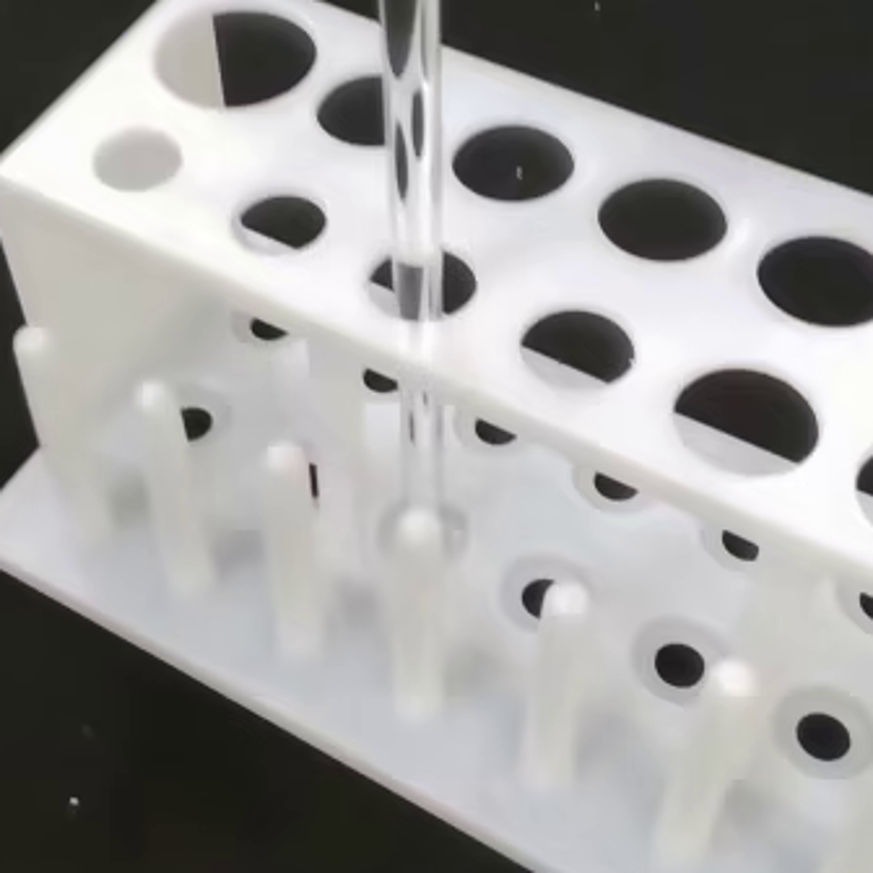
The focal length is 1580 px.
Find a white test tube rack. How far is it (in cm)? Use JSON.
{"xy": [757, 635], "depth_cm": 25.5}
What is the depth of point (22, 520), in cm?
33.6
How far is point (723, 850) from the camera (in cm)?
28.2
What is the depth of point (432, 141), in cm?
22.5
